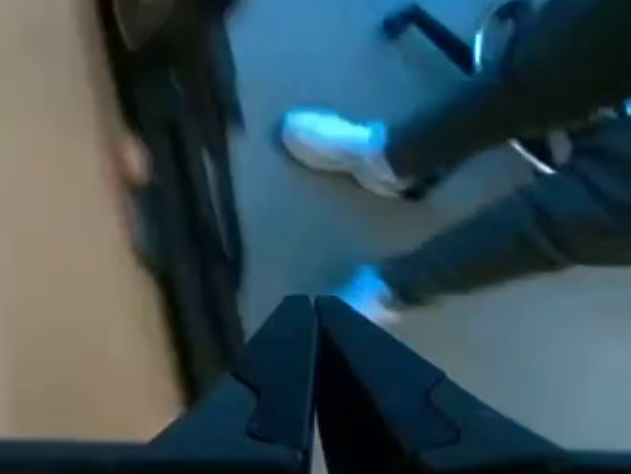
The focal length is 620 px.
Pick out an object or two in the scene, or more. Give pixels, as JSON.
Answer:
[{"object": "white shoe", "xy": [336, 148]}]

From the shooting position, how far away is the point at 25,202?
0.590 ft

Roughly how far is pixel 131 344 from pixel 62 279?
0.029m

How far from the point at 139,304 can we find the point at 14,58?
0.292 feet

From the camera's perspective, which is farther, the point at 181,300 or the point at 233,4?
the point at 181,300

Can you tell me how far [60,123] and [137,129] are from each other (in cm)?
2.5

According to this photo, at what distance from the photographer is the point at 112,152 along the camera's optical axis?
0.198 metres

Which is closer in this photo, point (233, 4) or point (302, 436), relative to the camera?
point (302, 436)

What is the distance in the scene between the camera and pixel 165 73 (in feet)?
0.640

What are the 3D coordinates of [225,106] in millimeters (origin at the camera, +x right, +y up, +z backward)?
(-28, 40, -190)

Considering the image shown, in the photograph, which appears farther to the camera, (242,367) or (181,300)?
(181,300)

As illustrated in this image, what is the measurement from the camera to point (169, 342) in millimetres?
196

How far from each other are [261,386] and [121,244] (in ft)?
0.443

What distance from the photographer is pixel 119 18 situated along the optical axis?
0.193m

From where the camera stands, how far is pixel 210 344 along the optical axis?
0.199 m

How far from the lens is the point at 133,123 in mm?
204

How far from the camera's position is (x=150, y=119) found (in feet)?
0.666

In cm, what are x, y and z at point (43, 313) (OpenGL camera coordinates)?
(-8.1, -2.3, -17.6)
